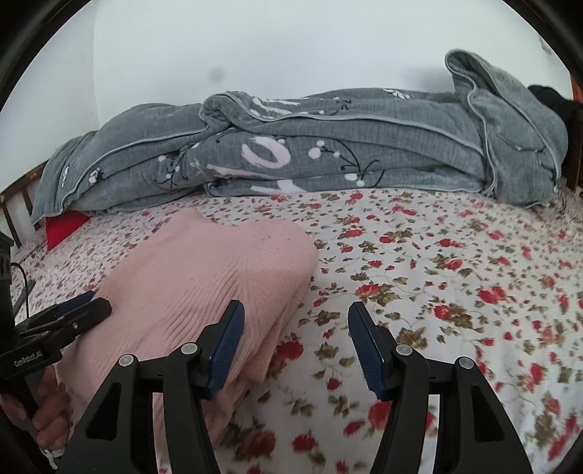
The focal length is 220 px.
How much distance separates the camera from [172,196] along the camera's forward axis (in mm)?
503

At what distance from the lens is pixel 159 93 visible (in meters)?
0.620

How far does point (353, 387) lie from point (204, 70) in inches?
36.70

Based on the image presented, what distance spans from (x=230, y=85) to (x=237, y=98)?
297 millimetres

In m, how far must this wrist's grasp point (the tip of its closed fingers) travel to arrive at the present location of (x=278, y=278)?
0.037

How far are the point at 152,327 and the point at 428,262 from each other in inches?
9.92

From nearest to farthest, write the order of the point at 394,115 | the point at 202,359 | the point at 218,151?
the point at 202,359 → the point at 394,115 → the point at 218,151

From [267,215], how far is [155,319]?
0.872 ft

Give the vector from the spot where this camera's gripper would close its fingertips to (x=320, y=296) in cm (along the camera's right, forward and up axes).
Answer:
(2.0, 6.7, -0.6)

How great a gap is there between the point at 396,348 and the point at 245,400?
104 mm

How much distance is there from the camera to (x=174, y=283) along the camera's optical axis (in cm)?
16.1

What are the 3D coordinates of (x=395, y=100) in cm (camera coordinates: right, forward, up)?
(22.3, 38.6, 33.2)

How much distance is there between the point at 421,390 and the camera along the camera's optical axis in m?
0.052

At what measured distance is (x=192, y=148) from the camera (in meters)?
0.419

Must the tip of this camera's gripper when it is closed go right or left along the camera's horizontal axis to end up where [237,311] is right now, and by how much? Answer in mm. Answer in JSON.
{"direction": "left", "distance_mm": 30}

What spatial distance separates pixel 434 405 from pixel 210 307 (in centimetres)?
15.4

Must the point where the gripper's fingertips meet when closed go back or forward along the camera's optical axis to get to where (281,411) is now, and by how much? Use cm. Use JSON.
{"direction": "back", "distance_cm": 1.9}

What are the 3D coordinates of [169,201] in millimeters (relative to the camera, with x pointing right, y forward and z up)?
(-326, 510, 123)

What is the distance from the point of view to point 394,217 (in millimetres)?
300

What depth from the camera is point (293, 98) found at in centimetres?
61.0

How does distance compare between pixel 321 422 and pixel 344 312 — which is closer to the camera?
pixel 321 422

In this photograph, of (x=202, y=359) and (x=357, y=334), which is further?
(x=357, y=334)

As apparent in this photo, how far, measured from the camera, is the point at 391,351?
0.074 meters

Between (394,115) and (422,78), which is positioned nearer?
(394,115)

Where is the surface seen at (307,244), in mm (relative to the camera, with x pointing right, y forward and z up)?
(10, 201, 4)

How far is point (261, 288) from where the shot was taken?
5.91 inches

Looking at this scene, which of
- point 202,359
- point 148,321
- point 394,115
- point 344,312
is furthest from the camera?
point 394,115
